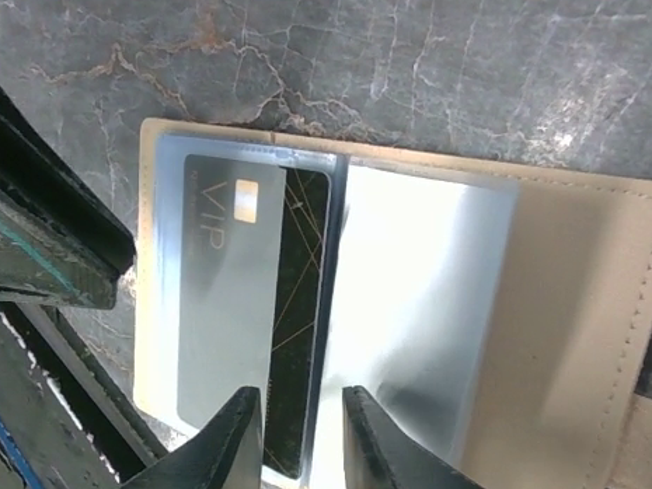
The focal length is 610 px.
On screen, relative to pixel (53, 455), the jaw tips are higher.
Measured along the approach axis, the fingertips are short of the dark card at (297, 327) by 2.3 centimeters.
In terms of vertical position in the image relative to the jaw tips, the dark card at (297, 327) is further up.
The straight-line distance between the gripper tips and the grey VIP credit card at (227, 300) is 4.5 centimeters.
